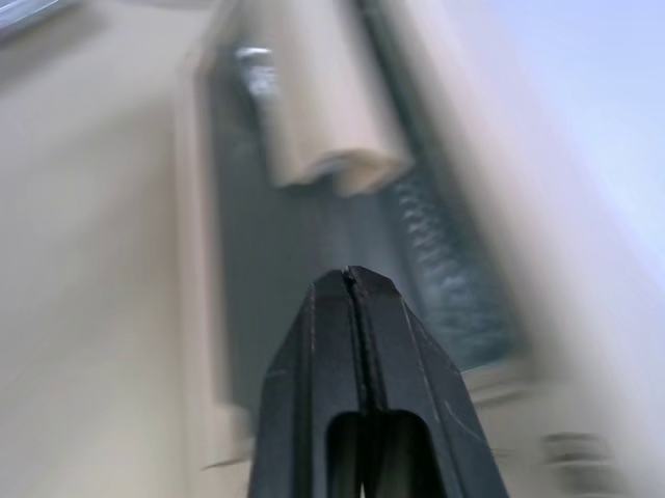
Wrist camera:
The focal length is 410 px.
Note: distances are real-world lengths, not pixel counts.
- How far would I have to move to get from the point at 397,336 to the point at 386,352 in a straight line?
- 0.4 centimeters
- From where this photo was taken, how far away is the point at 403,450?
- 5.9 centimeters
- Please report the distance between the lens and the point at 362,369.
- 6.3 centimeters
